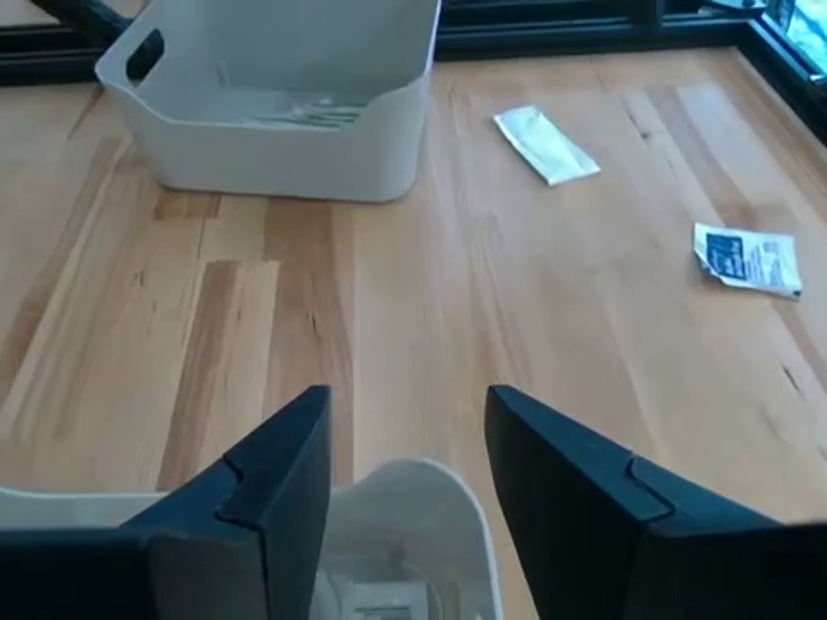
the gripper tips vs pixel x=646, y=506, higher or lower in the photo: higher
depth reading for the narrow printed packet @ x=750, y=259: 31.4 cm
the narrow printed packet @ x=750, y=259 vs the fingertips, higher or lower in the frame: higher
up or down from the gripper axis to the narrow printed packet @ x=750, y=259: down
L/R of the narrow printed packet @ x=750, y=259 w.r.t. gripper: right
